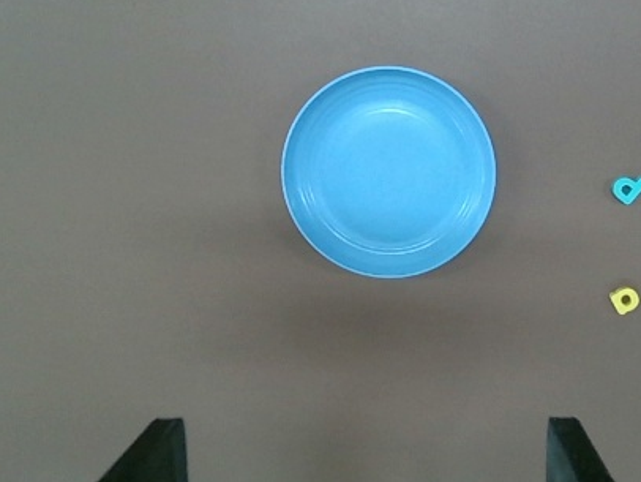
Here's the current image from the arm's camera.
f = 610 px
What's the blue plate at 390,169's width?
About 195 mm.
